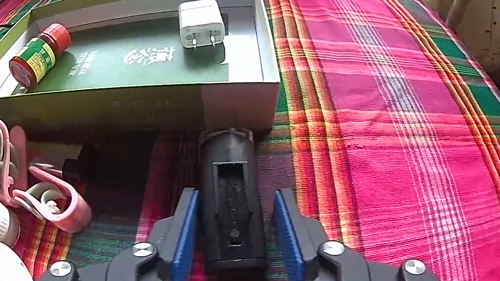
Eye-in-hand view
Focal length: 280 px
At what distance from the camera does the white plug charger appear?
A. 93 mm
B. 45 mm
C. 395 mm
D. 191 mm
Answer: D
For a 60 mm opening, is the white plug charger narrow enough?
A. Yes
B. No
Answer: A
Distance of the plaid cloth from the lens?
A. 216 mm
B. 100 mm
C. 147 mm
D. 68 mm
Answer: C
